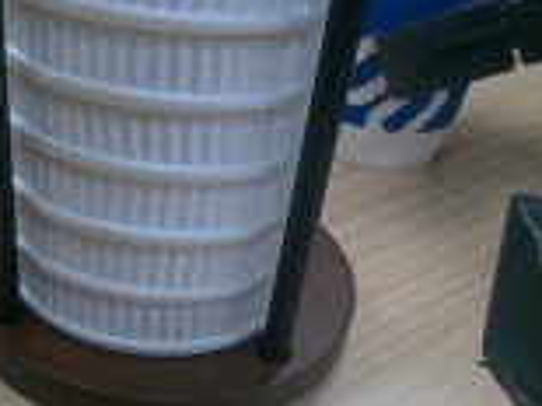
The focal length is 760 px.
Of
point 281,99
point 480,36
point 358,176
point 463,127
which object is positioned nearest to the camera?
point 281,99

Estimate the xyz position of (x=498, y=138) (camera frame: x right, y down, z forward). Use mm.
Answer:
(92, -26, 336)

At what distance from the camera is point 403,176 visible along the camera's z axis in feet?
0.958

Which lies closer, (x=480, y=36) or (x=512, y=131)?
(x=480, y=36)

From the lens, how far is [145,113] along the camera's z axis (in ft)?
0.464

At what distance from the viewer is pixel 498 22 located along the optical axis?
0.790 feet

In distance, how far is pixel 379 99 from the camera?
280mm

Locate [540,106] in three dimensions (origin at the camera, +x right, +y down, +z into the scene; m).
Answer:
(0.121, -0.043, 0.374)

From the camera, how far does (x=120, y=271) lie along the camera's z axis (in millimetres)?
159

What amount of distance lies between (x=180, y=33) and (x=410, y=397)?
0.107 meters

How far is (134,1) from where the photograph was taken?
0.431 ft

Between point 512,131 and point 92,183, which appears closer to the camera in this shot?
point 92,183

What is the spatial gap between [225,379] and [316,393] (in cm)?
2.7

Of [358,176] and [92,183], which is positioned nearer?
[92,183]

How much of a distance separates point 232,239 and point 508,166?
0.184m

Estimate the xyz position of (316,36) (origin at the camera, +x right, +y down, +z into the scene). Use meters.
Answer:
(0.008, -0.031, 0.147)

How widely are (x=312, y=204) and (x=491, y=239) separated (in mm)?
124

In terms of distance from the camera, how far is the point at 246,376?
0.171 meters

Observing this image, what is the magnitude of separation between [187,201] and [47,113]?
33mm

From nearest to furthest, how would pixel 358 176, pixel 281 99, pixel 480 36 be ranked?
pixel 281 99 → pixel 480 36 → pixel 358 176

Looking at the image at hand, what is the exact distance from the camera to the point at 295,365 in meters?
0.177

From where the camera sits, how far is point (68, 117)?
0.145 meters
